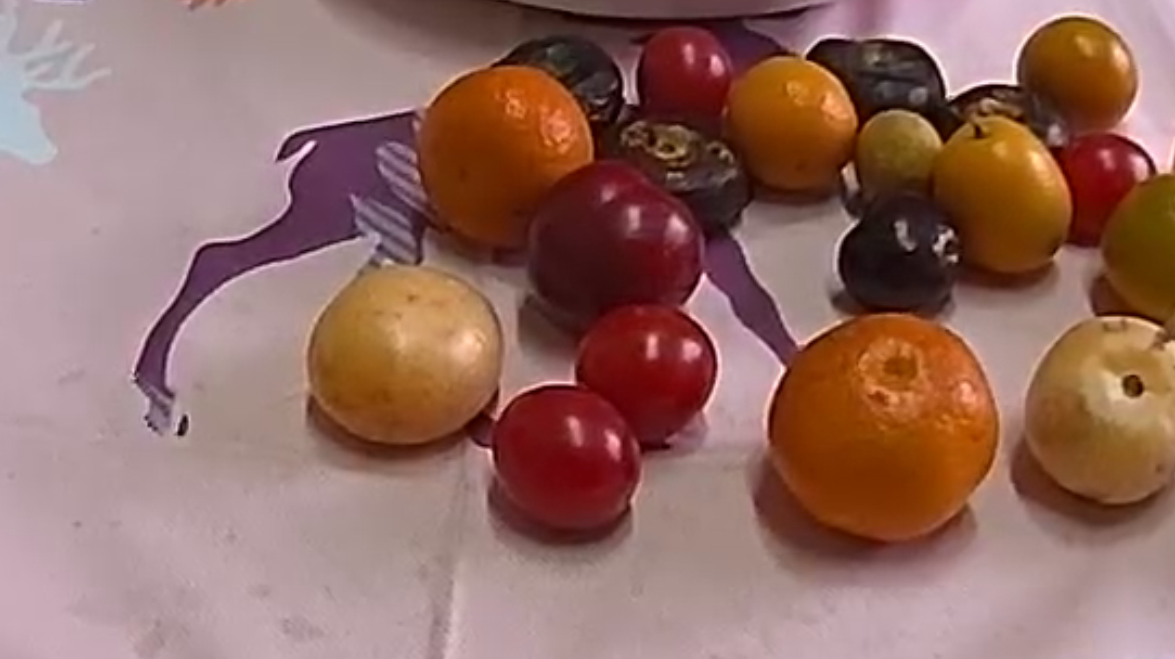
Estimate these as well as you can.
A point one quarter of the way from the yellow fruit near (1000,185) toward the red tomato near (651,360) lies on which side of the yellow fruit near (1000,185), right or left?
Left.

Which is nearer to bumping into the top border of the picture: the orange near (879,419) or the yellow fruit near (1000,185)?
The yellow fruit.

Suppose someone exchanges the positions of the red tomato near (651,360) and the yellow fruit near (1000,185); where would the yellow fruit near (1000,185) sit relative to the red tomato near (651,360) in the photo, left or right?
Left.

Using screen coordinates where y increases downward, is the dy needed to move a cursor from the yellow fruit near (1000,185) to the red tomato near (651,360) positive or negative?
Positive.

